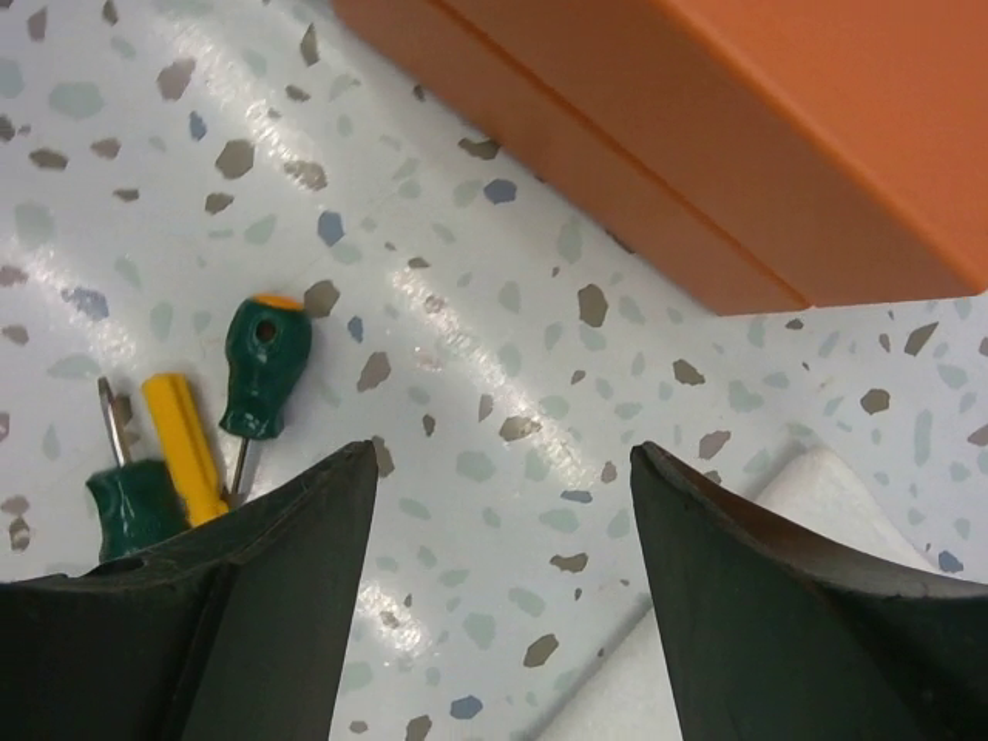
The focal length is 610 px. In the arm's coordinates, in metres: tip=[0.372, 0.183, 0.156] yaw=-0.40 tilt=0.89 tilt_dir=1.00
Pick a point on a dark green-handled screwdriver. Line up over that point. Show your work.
Dark green-handled screwdriver: pixel (269, 335)
Spot straight below the gripper: (440, 415)
Offset right in the image ≈ -0.073 m
Offset up in the image ≈ 0.035 m
Image right, in the arm's axes = (cos(yaw), sin(yaw)) = (cos(-0.40), sin(-0.40)) = (0.921, -0.389)
Image up, in the arm's axes = (-sin(yaw), cos(yaw)) = (0.389, 0.921)
Move = offset right × image right + offset up × image up = -0.073 × (0.921, -0.389) + 0.035 × (0.389, 0.921) = (-0.054, 0.061) m
Target = tip + move = (0.372, 0.183) + (-0.054, 0.061) = (0.318, 0.244) m
Length of the move = √((-0.054)² + 0.061²) = 0.081 m
Lined up before the move (within 0.02 m)? 0.081 ≥ 0.02, so no
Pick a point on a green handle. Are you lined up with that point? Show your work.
Green handle: pixel (139, 505)
Spot straight below the gripper: (440, 415)
Offset right in the image ≈ -0.124 m
Offset up in the image ≈ -0.034 m
Image right, in the arm's axes = (cos(yaw), sin(yaw)) = (cos(-0.40), sin(-0.40)) = (0.921, -0.389)
Image up, in the arm's axes = (-sin(yaw), cos(yaw)) = (0.389, 0.921)
Move = offset right × image right + offset up × image up = -0.124 × (0.921, -0.389) + (-0.034) × (0.389, 0.921) = (-0.127, 0.017) m
Target = tip + move = (0.372, 0.183) + (-0.127, 0.017) = (0.245, 0.200) m
Length of the move = √((-0.127)² + 0.017²) = 0.128 m
Lined up (within 0.02 m)? 0.128 ≥ 0.02, so no
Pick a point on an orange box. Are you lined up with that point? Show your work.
Orange box: pixel (788, 153)
Spot straight below the gripper: (440, 415)
Offset right in the image ≈ 0.082 m
Offset up in the image ≈ 0.081 m
Image right, in the arm's axes = (cos(yaw), sin(yaw)) = (cos(-0.40), sin(-0.40)) = (0.921, -0.389)
Image up, in the arm's axes = (-sin(yaw), cos(yaw)) = (0.389, 0.921)
Move = offset right × image right + offset up × image up = 0.082 × (0.921, -0.389) + 0.081 × (0.389, 0.921) = (0.107, 0.043) m
Target = tip + move = (0.372, 0.183) + (0.107, 0.043) = (0.479, 0.226) m
Length of the move = √(0.107² + 0.043²) = 0.115 m
Lined up (within 0.02 m)? 0.115 ≥ 0.02, so no
